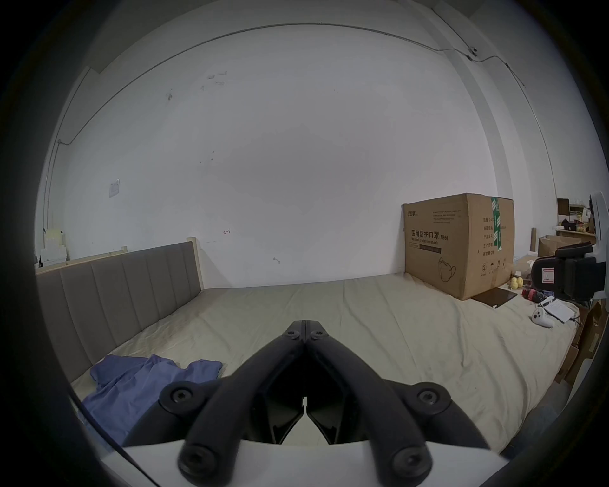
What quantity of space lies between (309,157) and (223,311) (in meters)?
1.065

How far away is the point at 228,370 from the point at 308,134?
134.4 cm

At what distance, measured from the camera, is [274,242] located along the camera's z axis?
3.869 ft

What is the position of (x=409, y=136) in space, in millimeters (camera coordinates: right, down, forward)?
(822, -850, 1101)

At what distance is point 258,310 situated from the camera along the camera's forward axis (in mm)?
806

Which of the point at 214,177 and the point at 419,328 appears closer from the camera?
the point at 419,328

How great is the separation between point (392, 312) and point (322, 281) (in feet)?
1.999

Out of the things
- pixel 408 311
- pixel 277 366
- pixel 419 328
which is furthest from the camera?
pixel 408 311

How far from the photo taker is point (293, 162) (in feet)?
3.689

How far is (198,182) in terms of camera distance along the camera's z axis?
112.1 cm

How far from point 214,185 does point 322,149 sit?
0.793 m

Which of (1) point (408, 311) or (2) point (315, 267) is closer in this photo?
(1) point (408, 311)

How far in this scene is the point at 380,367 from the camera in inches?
14.81

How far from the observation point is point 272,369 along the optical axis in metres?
0.063

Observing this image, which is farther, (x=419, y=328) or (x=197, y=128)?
(x=197, y=128)

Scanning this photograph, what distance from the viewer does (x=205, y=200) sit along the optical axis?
1.137 metres

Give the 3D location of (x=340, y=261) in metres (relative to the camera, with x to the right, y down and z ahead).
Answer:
(0.242, 0.115, 1.199)

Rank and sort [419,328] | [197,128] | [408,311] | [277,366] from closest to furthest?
[277,366], [419,328], [408,311], [197,128]

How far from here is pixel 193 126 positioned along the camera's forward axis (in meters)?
1.065

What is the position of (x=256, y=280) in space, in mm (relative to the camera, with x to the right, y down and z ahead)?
(-335, 250, 1202)

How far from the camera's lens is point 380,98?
1.060m

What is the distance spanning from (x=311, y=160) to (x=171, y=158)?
113.5 cm

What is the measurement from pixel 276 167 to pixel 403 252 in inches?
42.86
